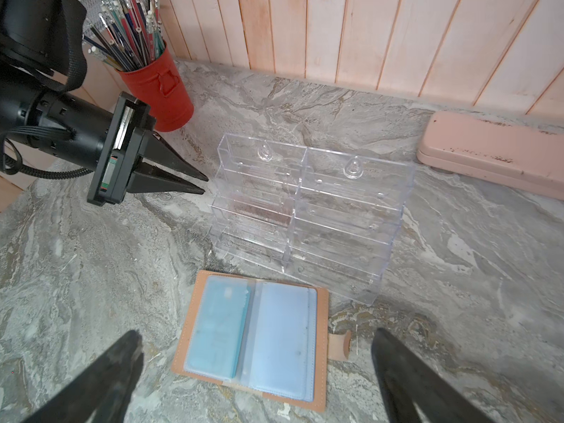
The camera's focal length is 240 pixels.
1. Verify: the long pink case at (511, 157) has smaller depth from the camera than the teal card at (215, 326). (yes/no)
No.
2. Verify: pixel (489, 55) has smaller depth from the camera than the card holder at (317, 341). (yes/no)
No.
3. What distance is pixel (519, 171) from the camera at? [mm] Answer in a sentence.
Pixel (519, 171) has a depth from the camera of 300 mm.
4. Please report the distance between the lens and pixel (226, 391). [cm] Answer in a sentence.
Measured from the camera, pixel (226, 391) is 23.9 cm away.
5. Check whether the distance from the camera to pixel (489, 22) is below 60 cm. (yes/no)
Yes.
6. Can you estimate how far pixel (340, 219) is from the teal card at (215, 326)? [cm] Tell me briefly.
Straight-line distance, the teal card at (215, 326) to pixel (340, 219): 19.6 cm.
